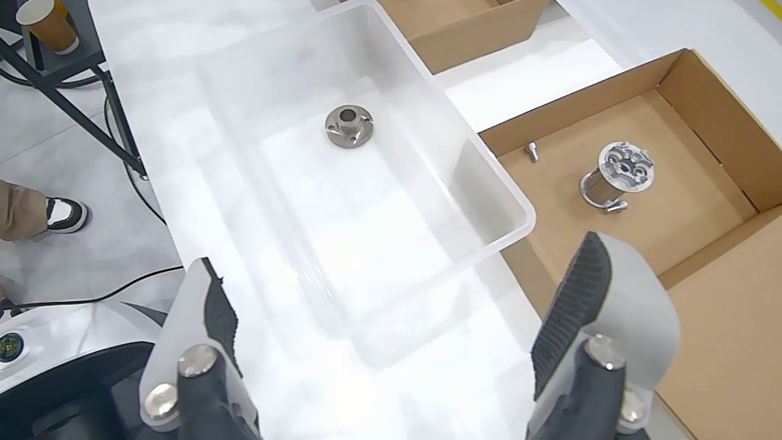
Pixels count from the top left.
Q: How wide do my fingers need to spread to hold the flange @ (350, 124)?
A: 5.4 cm.
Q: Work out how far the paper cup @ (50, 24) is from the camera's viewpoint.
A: 62.0 cm.
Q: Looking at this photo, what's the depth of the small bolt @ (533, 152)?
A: 42.0 cm.
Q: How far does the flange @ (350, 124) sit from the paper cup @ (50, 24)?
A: 69.1 cm.
